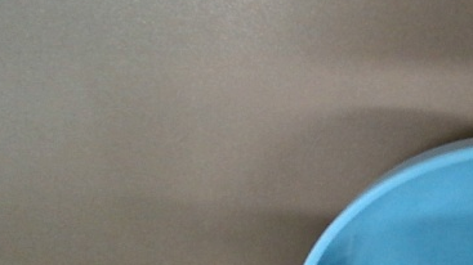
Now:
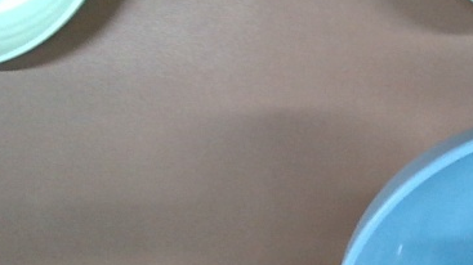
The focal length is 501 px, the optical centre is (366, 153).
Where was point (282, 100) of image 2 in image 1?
out of view
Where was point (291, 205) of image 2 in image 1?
out of view
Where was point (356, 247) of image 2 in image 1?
moved
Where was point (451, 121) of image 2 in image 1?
out of view
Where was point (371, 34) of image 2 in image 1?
out of view
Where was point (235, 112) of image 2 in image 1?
out of view
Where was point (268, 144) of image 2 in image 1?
out of view
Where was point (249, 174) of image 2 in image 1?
out of view
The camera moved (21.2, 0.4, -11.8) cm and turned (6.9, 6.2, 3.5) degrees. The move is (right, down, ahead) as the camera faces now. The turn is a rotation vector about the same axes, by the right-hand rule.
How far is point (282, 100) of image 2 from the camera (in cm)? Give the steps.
Match in image 1: out of view, so can't triangulate
Depth by eye ≈ 30.2 cm
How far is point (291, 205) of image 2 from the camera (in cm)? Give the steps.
Match in image 1: out of view, so can't triangulate
Depth by eye ≈ 31.5 cm
